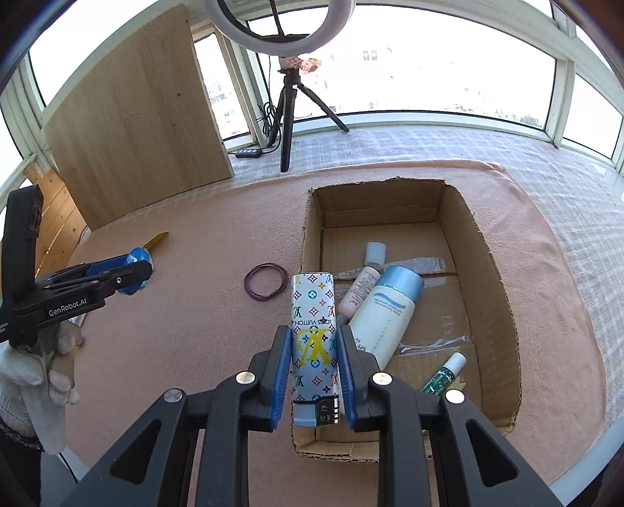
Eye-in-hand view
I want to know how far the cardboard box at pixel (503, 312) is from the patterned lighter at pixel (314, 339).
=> 158 mm
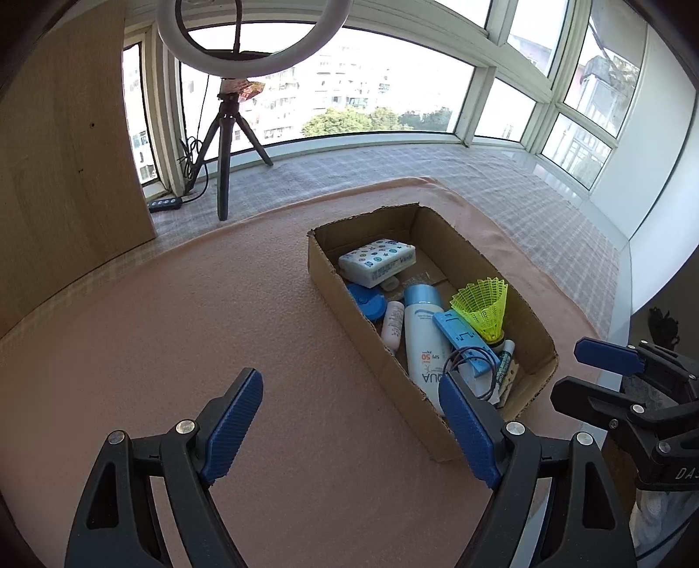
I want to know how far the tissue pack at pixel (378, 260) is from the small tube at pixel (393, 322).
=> 67 mm
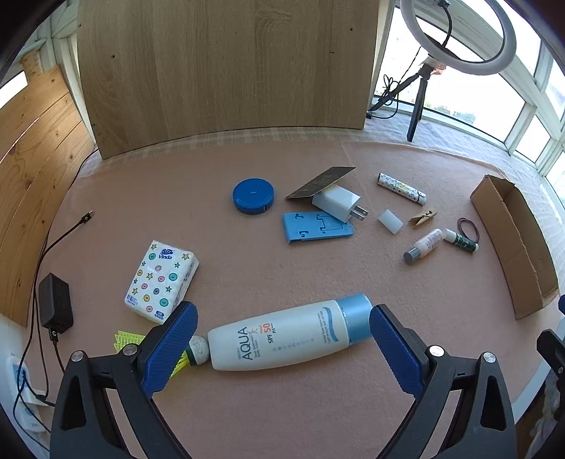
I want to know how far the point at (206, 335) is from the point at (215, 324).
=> 14 mm
